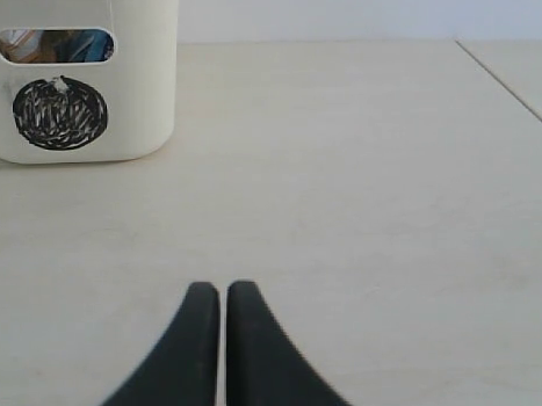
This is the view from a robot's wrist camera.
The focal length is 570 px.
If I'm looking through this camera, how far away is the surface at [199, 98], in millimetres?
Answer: 559 mm.
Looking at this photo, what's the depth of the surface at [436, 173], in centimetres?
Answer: 48.3 cm.
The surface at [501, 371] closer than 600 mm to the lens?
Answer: Yes.
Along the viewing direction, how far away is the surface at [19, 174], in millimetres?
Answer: 442 mm.
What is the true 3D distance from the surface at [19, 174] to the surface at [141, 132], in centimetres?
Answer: 10.1 cm.
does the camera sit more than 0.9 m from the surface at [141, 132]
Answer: No.
